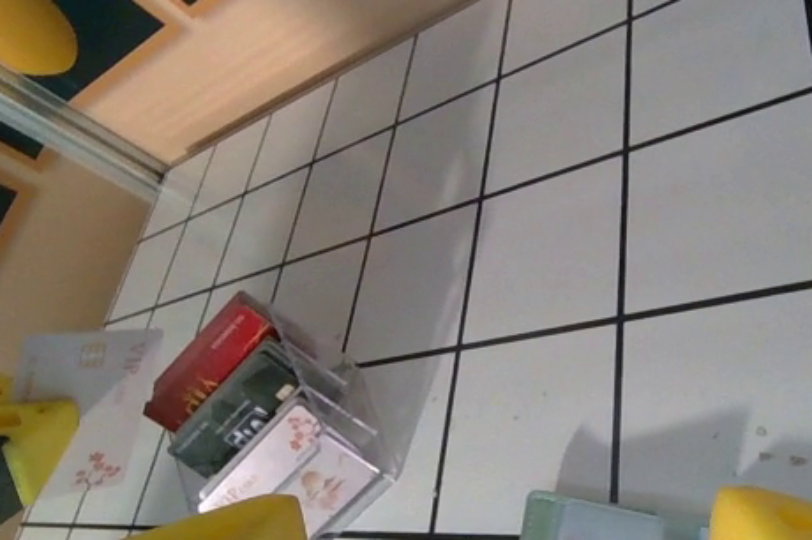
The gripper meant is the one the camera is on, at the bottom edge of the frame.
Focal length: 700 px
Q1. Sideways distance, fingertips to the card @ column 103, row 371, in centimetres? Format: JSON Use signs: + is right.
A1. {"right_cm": -16.1}

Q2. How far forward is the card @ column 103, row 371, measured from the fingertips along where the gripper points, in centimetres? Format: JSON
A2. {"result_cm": 16.8}

